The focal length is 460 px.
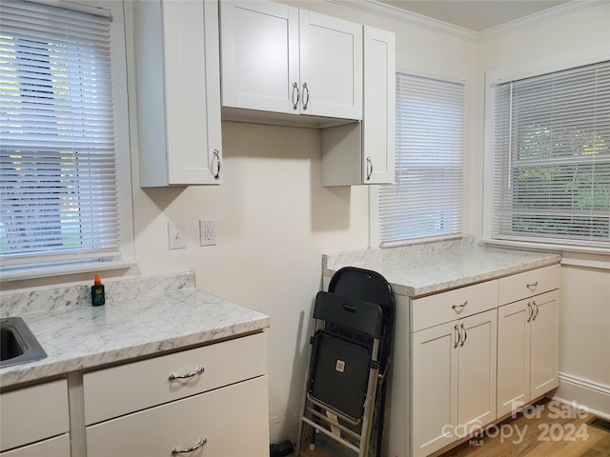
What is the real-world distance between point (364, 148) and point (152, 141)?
1.06 meters

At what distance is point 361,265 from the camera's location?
110 inches

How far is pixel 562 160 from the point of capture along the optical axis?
2.97 meters

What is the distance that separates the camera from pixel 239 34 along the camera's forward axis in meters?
1.94

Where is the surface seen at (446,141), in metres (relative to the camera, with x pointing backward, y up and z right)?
(-3.30, 0.62, 1.00)

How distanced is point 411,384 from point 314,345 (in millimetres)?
530

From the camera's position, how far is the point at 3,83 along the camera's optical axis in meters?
1.76

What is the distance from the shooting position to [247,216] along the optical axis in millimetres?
2387

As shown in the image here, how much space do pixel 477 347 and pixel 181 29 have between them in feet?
6.91

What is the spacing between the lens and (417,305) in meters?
2.19

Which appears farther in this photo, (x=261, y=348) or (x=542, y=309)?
(x=542, y=309)

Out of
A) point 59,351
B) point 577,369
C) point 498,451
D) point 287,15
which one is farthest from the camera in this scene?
point 577,369

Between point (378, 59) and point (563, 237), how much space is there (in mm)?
1687

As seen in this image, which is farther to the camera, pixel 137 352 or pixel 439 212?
pixel 439 212

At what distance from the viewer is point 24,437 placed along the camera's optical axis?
4.22ft

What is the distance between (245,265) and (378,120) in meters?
1.03

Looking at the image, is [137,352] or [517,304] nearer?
[137,352]

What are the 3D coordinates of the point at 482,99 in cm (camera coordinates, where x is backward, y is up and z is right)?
(-340, 94, 130)

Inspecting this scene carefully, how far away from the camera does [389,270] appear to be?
2594 millimetres

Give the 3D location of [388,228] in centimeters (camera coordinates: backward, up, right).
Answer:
(-301, 0, 54)

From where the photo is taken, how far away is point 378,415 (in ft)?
7.39

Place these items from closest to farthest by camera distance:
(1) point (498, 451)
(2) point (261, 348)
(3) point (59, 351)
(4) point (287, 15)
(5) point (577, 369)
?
(3) point (59, 351) < (2) point (261, 348) < (4) point (287, 15) < (1) point (498, 451) < (5) point (577, 369)

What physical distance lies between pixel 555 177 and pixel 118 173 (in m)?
2.64
